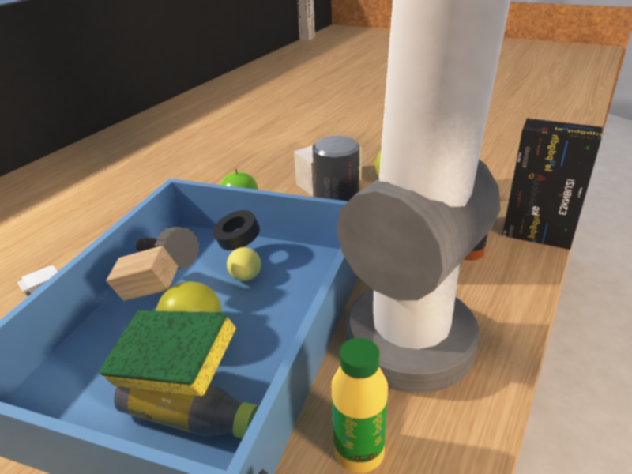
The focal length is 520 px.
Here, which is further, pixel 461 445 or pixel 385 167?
pixel 461 445

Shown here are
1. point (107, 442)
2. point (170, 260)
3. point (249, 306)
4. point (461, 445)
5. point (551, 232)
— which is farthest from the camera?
point (551, 232)

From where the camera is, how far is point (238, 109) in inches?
47.38

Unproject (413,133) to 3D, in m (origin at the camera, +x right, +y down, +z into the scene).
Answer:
(0.073, -0.078, 0.391)

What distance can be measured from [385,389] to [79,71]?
949mm

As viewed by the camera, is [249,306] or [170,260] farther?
[249,306]

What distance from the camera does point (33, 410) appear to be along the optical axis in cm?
51.1

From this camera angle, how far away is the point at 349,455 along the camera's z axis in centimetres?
43.4

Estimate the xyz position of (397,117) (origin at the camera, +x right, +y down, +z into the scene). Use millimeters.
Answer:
(62, -91, 395)

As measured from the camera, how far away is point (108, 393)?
1.722ft

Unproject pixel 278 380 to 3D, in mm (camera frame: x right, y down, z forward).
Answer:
(-32, 121, 437)

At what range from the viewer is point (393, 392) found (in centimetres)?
51.4

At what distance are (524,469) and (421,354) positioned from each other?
3.074ft

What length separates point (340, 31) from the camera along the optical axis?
180.4cm

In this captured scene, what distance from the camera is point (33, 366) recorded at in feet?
1.815

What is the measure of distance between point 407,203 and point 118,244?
1.341 ft

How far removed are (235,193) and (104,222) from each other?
0.776 feet

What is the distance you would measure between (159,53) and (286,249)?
2.452 ft

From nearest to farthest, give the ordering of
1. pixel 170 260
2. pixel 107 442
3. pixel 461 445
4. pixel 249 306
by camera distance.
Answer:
1. pixel 107 442
2. pixel 461 445
3. pixel 170 260
4. pixel 249 306

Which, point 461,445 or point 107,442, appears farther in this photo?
point 461,445

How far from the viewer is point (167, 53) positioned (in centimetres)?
124.1

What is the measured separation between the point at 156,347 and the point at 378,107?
0.867m

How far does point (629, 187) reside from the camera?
2.321 m
